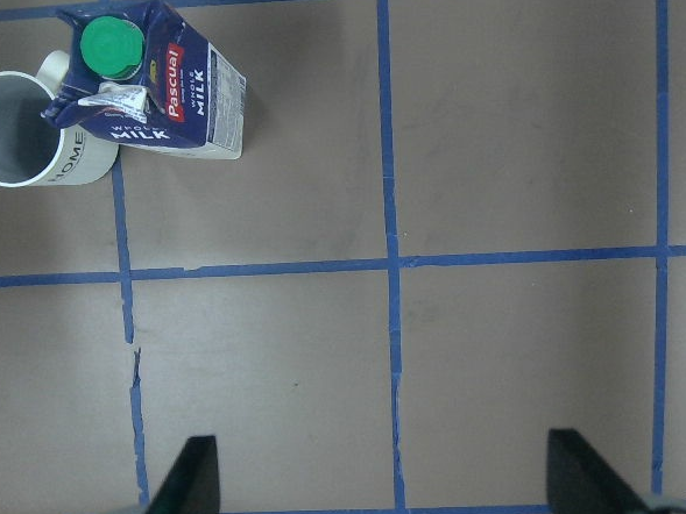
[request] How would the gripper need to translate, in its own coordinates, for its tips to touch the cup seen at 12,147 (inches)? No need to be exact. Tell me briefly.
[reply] Estimate: 11 in to the left, 4 in up and 12 in forward.
